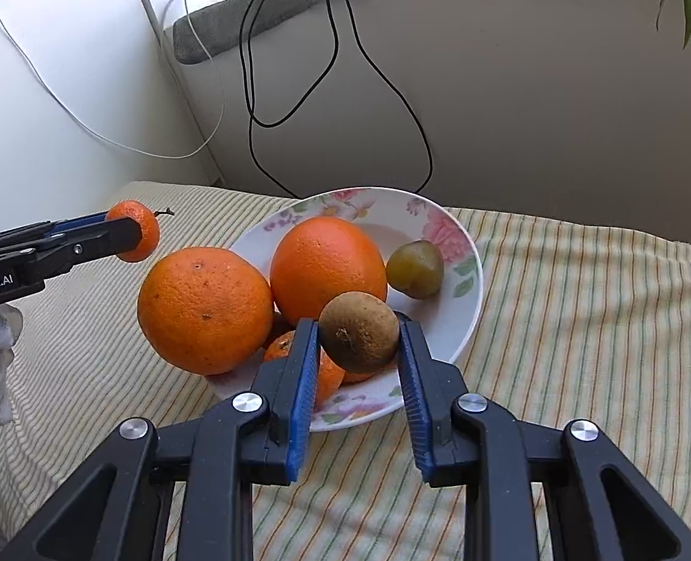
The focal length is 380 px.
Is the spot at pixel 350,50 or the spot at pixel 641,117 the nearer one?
the spot at pixel 641,117
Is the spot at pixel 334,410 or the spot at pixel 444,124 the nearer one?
the spot at pixel 334,410
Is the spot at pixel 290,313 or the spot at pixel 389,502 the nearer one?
the spot at pixel 389,502
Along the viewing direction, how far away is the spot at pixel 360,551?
14.0 cm
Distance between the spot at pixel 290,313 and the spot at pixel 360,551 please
12.5 cm
